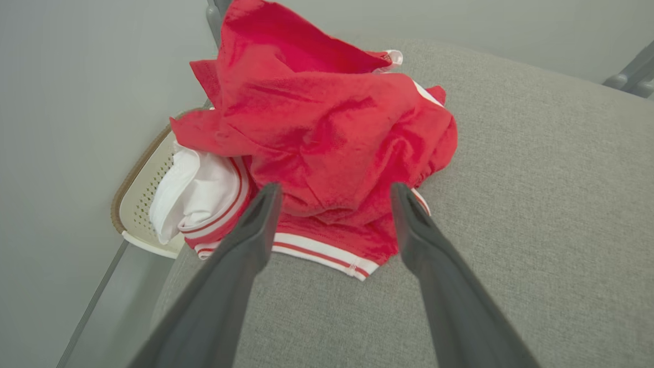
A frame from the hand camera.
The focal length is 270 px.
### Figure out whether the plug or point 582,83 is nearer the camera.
This image doesn't seem to have a plug in it.

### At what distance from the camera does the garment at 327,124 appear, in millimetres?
174 millimetres

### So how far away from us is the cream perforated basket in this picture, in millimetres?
502 millimetres

